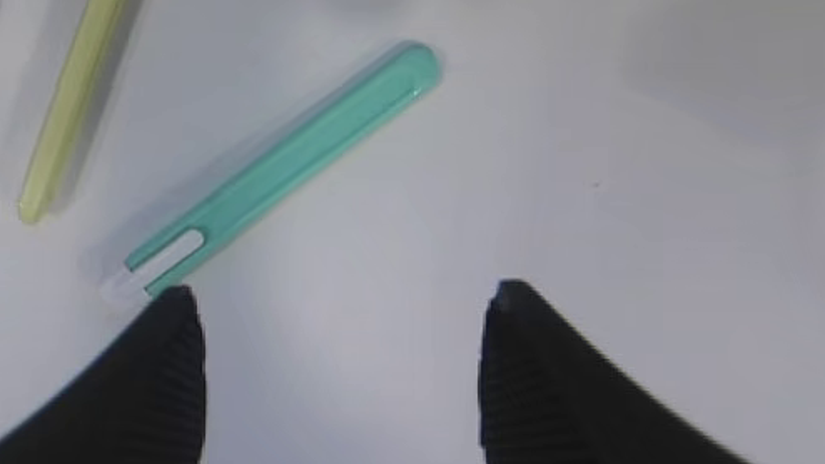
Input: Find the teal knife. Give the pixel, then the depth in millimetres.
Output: column 284, row 169, 258 mm
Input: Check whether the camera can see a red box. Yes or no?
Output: no
